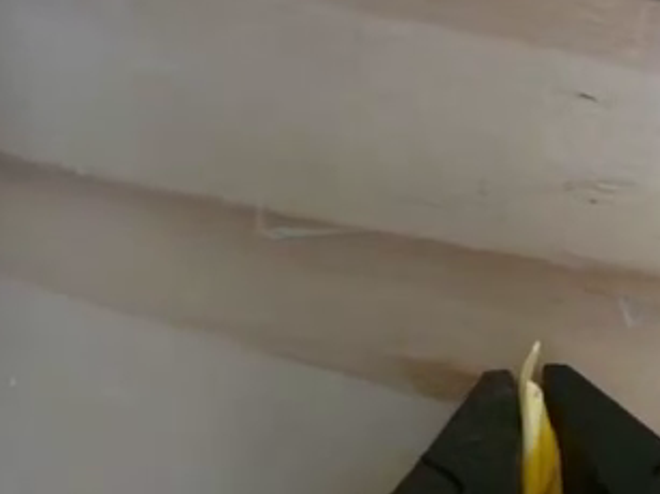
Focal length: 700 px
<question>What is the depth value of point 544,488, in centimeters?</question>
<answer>about 8 centimeters</answer>
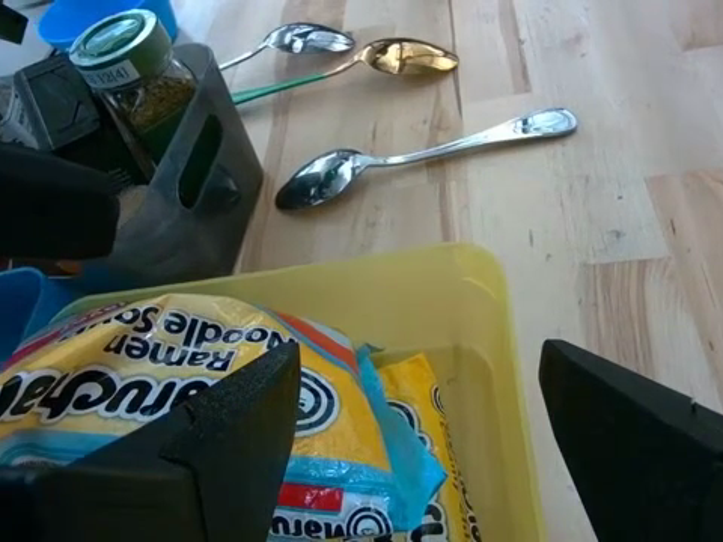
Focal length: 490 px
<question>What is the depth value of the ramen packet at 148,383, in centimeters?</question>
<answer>about 13 centimeters</answer>
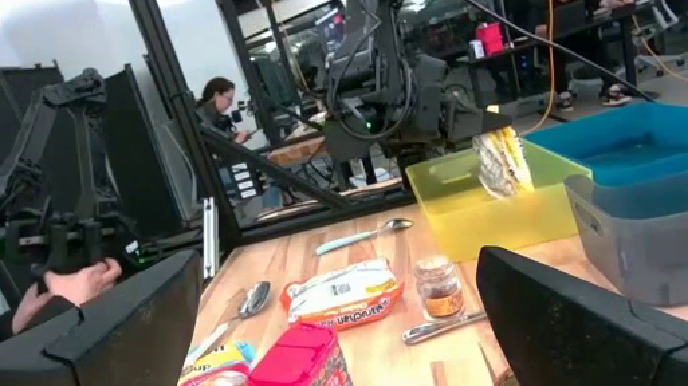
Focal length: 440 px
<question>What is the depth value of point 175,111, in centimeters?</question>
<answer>about 76 centimeters</answer>
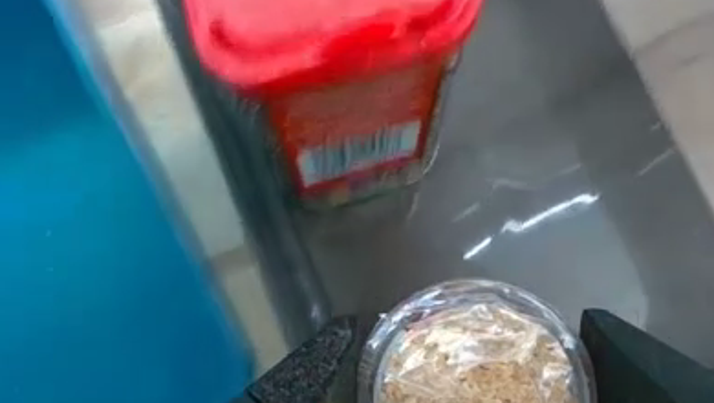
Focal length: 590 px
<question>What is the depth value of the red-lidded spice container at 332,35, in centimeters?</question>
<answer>about 9 centimeters</answer>
